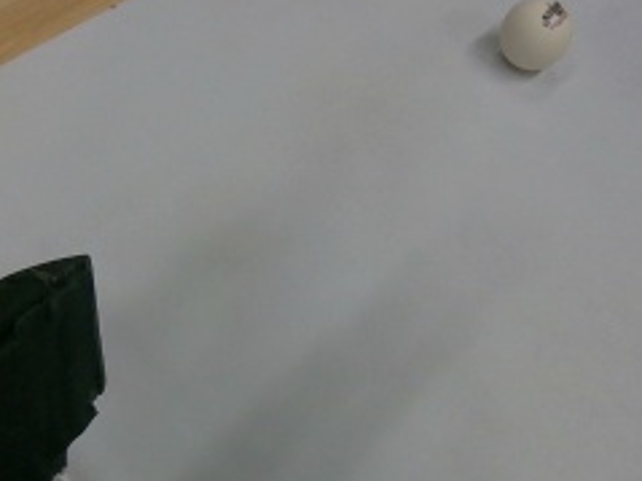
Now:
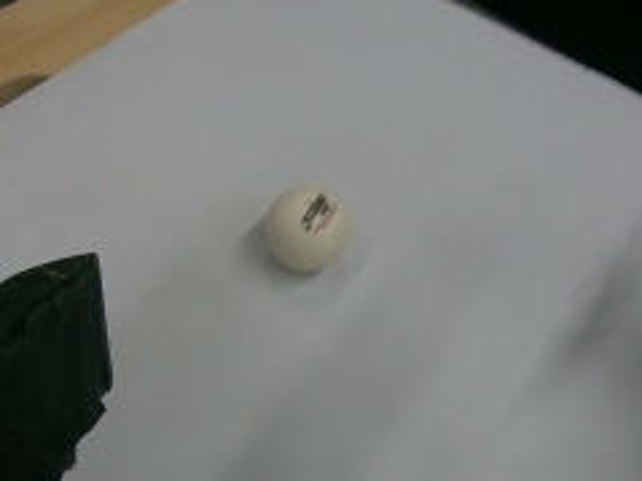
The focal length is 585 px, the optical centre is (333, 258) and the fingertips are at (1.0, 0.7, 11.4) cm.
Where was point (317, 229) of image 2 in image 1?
[553, 26]
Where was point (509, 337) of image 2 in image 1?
out of view
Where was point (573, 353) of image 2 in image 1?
out of view
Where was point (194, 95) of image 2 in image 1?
out of view
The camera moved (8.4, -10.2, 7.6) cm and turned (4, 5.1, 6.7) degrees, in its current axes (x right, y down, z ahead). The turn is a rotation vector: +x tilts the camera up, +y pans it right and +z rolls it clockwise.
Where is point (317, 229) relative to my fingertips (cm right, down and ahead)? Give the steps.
In image 1: (553, 26)
Lens distortion: small
With the camera's turn undone = (553, 26) rotated by (-4, -5.1, -6.7) degrees = (466, 58)
Parallax in y = 58 - 229 = -171 px
Pixels from centre = 58 - 258 = -200 px
Depth = (focal length · move down - pixels from centre · move ahead) / parallax = (585 · (-10.2) - (-200) · 7.6) / (-171) = (-5967 - (-1520)) / (-171) = -4447 / (-171) = 26.0 cm
Right of the camera = (x - centre x) · depth / focal length = (317 - 333) · 26.0 / 585 = -0.7 cm
Down from the camera = (y - centre y) · depth / focal length = (229 - 258) · 26.0 / 585 = -1.3 cm
Offset = (right, down, depth) - fingertips = (-0.7, -1.3, 26.0) - (1.0, 0.7, 11.4) = (-1.7, -2.0, 14.6) cm
Would the fingertips close on that exact spot? no
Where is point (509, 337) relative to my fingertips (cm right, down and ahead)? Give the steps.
In image 1: out of view, so can't triangulate
Depth ≈ 28.3 cm
Right of the camera = (x - centre x) · depth / focal length = (509 - 333) · 28.3 / 585 = 8.5 cm
Down from the camera = (y - centre y) · depth / focal length = (337 - 258) · 28.3 / 585 = 3.8 cm
Offset = (right, down, depth) - fingertips = (8.5, 3.8, 28.3) - (1.0, 0.7, 11.4) = (7.5, 3.1, 16.9) cm
Would the fingertips close on that exact spot? no
